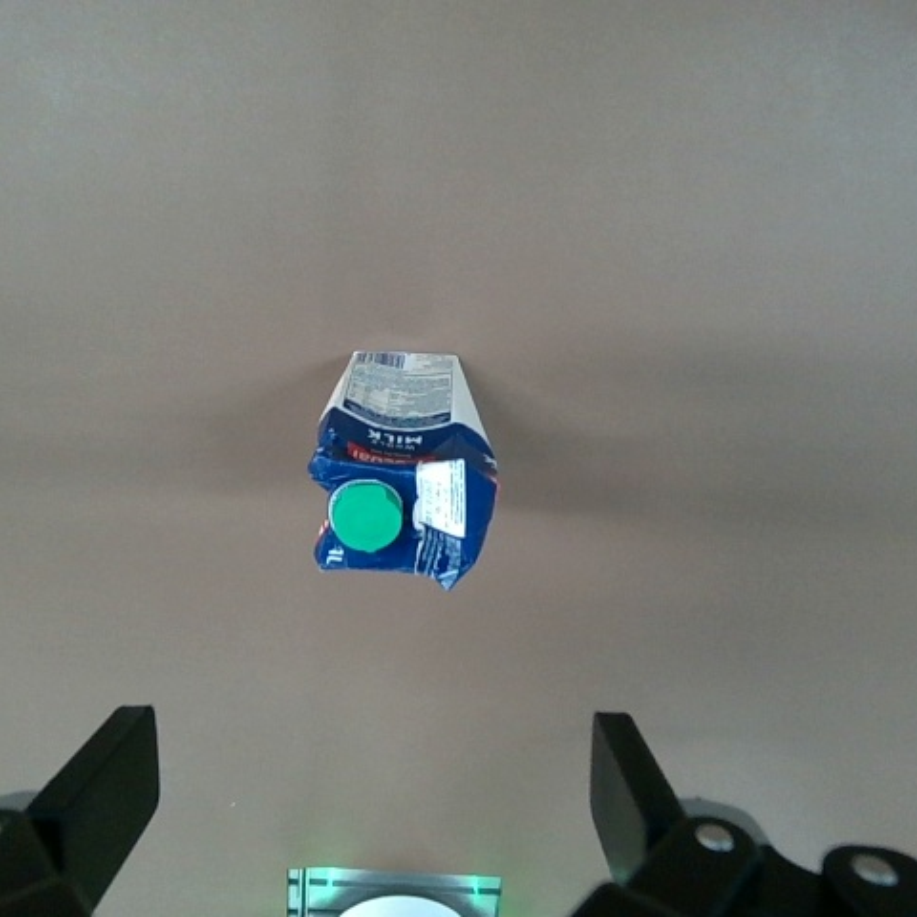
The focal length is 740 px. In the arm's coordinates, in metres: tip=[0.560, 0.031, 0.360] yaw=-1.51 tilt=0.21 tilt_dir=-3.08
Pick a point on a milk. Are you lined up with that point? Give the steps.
Milk: at (398, 488)
Going straight down, the gripper lands at: (401, 472)
Gap right in the picture: about -0.001 m
Gap up in the picture: about -0.008 m
Picture right, in the arm's axes = (cos(yaw), sin(yaw)) = (cos(-1.51), sin(-1.51)) = (0.061, -0.998)
Picture up, in the arm's axes = (-sin(yaw), cos(yaw)) = (0.998, 0.061)
Move = gap right * picture right + gap up * picture up = -0.001 * (0.061, -0.998) + (-0.008) * (0.998, 0.061) = (-0.008, 0.001) m
Goal = tip + move = (0.560, 0.031) + (-0.008, 0.001) = (0.552, 0.032) m
Distance to move = sqrt((-0.008)^2 + 0.001^2) = 0.008 m
Lined up (within 0.02 m)? 0.008 < 0.02, so yes
